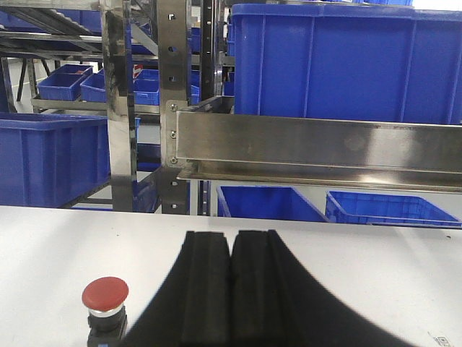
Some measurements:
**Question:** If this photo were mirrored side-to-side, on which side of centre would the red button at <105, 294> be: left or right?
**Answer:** Right

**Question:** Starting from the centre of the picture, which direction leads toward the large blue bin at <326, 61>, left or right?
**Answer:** Right

